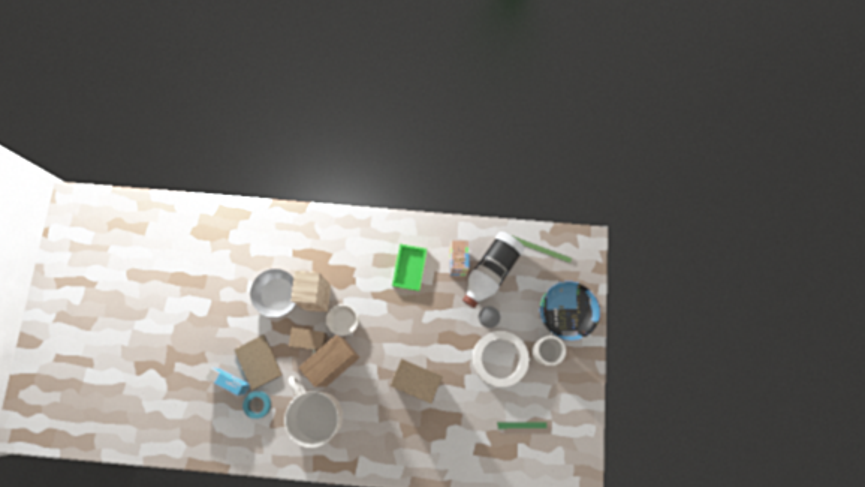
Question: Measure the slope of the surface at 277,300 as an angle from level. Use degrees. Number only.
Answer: 0

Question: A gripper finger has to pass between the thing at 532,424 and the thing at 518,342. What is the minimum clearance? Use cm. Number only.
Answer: 6.5

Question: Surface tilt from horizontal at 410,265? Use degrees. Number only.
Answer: 0

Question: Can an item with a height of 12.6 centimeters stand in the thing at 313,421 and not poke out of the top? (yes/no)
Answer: No

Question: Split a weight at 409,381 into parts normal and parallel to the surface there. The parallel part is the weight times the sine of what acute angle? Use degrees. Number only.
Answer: 0

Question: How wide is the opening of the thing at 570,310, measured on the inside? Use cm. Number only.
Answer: 11.2

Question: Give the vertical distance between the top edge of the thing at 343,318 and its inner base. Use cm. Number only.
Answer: 2.2

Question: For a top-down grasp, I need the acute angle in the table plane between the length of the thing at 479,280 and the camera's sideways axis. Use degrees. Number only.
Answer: 55

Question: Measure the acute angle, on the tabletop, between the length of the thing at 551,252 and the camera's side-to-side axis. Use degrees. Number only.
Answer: 21

